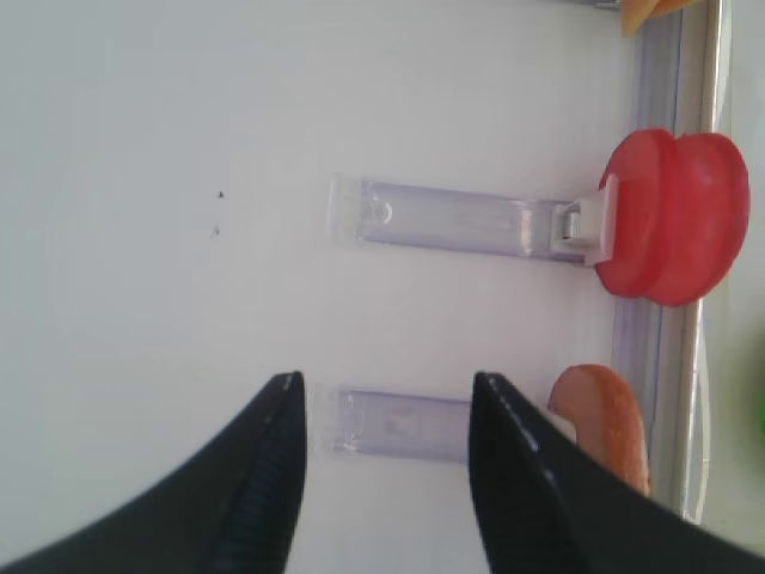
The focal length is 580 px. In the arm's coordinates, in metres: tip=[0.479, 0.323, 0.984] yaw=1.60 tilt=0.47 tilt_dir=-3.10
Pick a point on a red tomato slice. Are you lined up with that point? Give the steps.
Red tomato slice: pixel (643, 164)
Where the gripper would land: (385, 347)
Offset right in the picture ≈ 0.119 m
Offset up in the picture ≈ 0.085 m
Picture right, in the arm's axes = (cos(yaw), sin(yaw)) = (cos(1.60), sin(1.60)) = (-0.029, 1.000)
Picture up, in the arm's axes = (-sin(yaw), cos(yaw)) = (-1.000, -0.029)
Move = offset right * picture right + offset up * picture up = 0.119 * (-0.029, 1.000) + 0.085 * (-1.000, -0.029) = (-0.088, 0.117) m
New position = tip + move = (0.479, 0.323) + (-0.088, 0.117) = (0.391, 0.440) m
Length of the move = sqrt((-0.088)^2 + 0.117^2) = 0.146 m
Lined up (within 0.02 m)? 0.146 >= 0.02, so no
